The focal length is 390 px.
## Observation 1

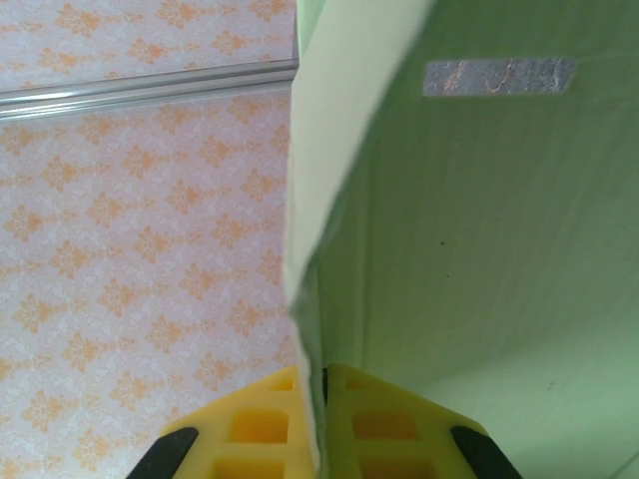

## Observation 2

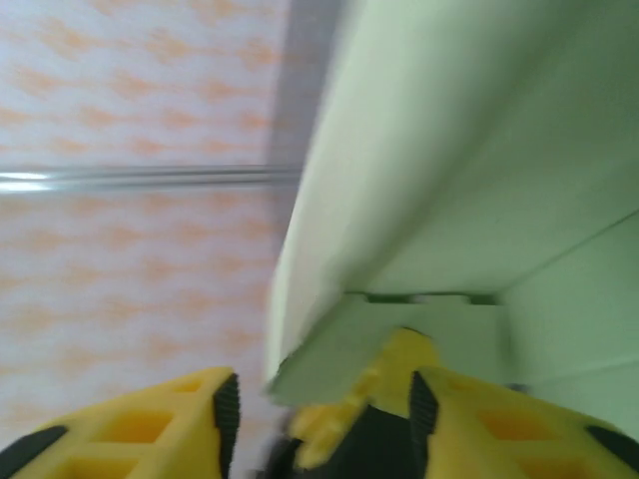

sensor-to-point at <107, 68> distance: 21.5 inches
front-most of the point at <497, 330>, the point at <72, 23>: the point at <497, 330>
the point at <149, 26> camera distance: 19.8 inches
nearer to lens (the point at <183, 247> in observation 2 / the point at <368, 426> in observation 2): the point at <368, 426> in observation 2
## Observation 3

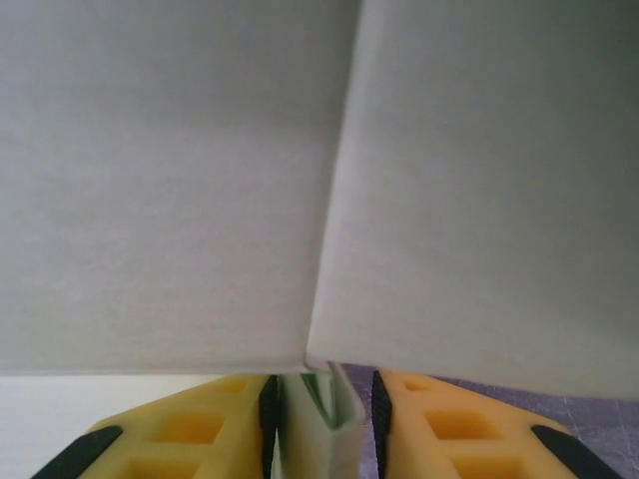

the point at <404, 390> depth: 3.0 inches
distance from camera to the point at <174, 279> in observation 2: 27.6 inches
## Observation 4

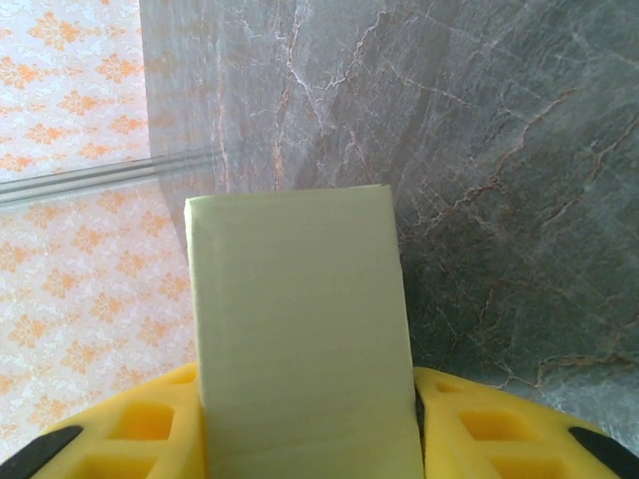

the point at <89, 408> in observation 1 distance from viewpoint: 22.5 inches
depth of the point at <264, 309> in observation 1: 24.7 inches
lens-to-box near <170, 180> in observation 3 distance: 2.1 inches
